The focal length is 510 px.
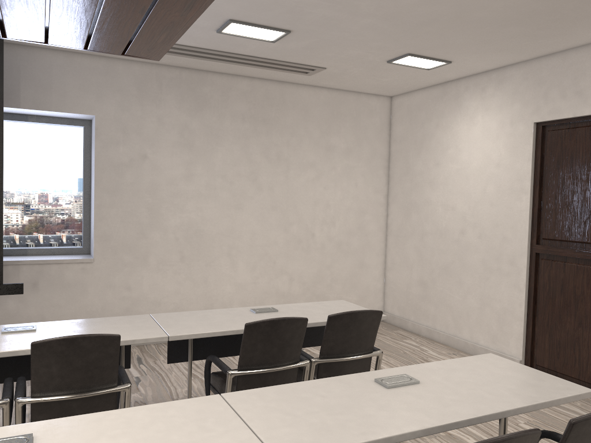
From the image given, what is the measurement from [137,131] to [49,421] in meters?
3.91

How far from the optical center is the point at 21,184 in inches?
204

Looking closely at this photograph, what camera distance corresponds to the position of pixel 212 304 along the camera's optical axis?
5700 millimetres

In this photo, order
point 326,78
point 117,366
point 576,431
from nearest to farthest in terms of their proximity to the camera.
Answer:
point 576,431, point 117,366, point 326,78

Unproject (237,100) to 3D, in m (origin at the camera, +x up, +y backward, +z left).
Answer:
(1.35, -5.70, 0.65)

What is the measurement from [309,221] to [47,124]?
120 inches

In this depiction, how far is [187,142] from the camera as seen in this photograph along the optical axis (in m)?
5.48

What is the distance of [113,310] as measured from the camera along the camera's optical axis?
524 centimetres

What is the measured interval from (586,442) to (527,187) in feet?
11.6

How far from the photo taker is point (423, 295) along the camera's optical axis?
6.06 metres

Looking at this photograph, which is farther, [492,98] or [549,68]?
[492,98]

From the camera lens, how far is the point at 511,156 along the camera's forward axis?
16.2 ft

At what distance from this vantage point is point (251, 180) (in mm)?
5826

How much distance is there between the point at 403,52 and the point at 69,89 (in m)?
3.18

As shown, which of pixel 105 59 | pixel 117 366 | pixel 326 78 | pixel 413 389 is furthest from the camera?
pixel 326 78

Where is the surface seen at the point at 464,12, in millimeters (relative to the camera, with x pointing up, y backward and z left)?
(1482, -3632, -1198)

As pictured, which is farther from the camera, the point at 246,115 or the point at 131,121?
the point at 246,115

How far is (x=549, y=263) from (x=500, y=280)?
54 cm

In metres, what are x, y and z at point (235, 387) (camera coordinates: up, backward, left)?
(-0.94, -2.91, 0.34)

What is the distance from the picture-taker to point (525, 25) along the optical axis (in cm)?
385

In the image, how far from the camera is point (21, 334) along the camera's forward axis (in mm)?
2838

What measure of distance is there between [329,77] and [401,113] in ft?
4.11

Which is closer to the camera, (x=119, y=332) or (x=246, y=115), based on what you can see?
(x=119, y=332)
